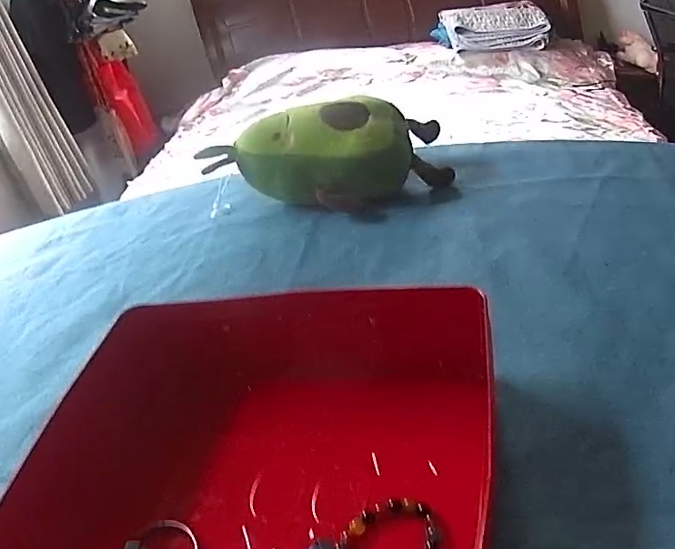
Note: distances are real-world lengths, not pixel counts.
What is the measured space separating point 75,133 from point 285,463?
7.354ft

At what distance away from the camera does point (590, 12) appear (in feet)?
7.68

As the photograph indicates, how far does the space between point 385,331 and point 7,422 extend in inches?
12.75

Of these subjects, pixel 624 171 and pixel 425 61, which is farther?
pixel 425 61

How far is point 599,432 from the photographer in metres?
0.30

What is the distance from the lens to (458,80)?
2041 millimetres

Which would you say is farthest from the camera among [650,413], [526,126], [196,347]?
[526,126]

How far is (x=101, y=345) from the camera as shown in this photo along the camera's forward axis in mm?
351

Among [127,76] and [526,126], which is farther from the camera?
[127,76]

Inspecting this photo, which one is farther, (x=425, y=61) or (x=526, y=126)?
(x=425, y=61)

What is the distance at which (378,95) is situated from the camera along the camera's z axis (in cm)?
200.3

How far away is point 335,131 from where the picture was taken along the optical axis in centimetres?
54.6

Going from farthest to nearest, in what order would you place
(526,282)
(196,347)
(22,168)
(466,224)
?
(22,168) > (466,224) > (526,282) > (196,347)

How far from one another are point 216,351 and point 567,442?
0.793ft

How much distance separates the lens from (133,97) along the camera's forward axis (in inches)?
87.97

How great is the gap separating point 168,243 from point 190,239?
0.03 m

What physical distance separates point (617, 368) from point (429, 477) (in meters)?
0.15

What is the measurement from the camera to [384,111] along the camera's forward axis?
570 millimetres

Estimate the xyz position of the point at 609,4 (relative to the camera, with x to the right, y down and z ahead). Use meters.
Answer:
(1.372, -1.395, 2.297)

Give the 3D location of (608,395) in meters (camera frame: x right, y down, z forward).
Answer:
(0.173, 0.065, 0.318)

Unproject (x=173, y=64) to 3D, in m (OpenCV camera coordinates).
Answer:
(-0.780, -1.126, 2.677)

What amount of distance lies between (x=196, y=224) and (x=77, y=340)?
0.20 m

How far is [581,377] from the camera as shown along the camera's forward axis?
0.33 m
